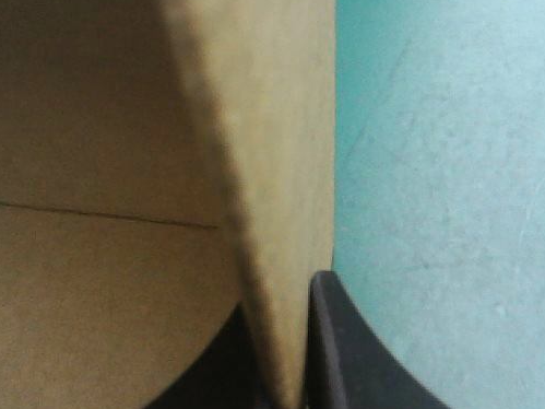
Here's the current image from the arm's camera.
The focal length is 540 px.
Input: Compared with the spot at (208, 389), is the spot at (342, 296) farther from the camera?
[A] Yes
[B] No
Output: A
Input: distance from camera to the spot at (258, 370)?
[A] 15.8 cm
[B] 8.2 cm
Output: B
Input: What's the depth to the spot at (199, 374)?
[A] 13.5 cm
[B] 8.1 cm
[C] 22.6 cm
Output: B
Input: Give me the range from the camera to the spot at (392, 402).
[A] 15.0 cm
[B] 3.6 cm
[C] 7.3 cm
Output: C
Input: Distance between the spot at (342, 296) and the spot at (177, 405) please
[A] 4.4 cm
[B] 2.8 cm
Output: A
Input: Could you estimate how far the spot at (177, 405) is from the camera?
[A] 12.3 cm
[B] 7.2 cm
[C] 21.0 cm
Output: B
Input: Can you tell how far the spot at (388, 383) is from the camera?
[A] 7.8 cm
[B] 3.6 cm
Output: A
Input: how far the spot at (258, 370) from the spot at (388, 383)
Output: 1.9 cm
